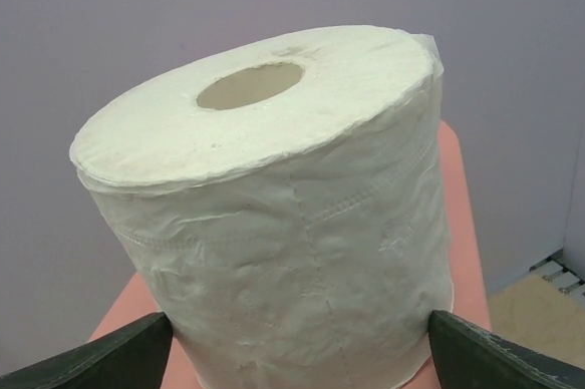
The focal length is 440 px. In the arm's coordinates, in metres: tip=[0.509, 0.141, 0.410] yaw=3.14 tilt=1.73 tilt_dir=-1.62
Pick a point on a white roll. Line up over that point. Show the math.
White roll: at (258, 161)
Where the gripper would land: (298, 315)
Error right in the image ~ 0.010 m, after correcting for the viewing angle (in raw pixels, the point is left of the landing spot)
Error up in the image ~ -0.028 m, after correcting for the viewing angle (in raw pixels, the point is above the landing spot)
Image right, in the arm's axes = (cos(yaw), sin(yaw)) = (cos(3.14), sin(3.14)) = (-1.000, 0.002)
Image up, in the arm's axes = (-sin(yaw), cos(yaw)) = (-0.002, -1.000)
Move = error right * image right + error up * image up = 0.010 * (-1.000, 0.002) + (-0.028) * (-0.002, -1.000) = (-0.010, 0.028) m
Target = tip + move = (0.509, 0.141) + (-0.010, 0.028) = (0.499, 0.169) m
Length of the move = sqrt((-0.010)**2 + 0.028**2) = 0.030 m
Already lined up (within 0.02 m)? 0.030 >= 0.02, so no
